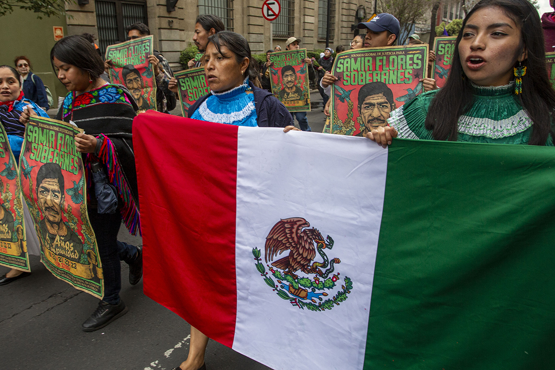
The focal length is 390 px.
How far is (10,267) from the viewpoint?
3.53 m

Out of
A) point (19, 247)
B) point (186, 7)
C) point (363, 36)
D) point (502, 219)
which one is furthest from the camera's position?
point (186, 7)

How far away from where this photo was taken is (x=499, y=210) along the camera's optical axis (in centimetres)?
142

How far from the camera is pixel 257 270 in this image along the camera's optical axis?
1967 millimetres

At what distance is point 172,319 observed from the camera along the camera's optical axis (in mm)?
3020

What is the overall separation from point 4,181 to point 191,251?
2.01 meters

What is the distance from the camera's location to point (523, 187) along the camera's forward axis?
1.39 metres

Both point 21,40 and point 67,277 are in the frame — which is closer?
point 67,277

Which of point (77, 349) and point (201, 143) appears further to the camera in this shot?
point (77, 349)

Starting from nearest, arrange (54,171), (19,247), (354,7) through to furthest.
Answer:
(54,171) < (19,247) < (354,7)

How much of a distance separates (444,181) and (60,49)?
242 cm

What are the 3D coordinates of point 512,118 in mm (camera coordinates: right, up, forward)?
(933, 268, 1657)

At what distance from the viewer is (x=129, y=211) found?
276 cm

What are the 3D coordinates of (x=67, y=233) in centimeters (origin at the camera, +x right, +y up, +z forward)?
(-147, -34, 265)

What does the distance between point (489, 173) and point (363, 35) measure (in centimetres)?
435

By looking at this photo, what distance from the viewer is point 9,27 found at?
9.69 m

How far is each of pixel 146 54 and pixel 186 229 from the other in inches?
153

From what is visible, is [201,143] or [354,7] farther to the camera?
[354,7]

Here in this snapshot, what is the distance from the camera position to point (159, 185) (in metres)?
2.22

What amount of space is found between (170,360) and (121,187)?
120 cm

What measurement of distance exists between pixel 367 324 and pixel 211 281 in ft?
2.80

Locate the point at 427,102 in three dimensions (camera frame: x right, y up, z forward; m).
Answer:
(0.69, 0.39, 1.88)

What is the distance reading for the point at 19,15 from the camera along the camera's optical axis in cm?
977
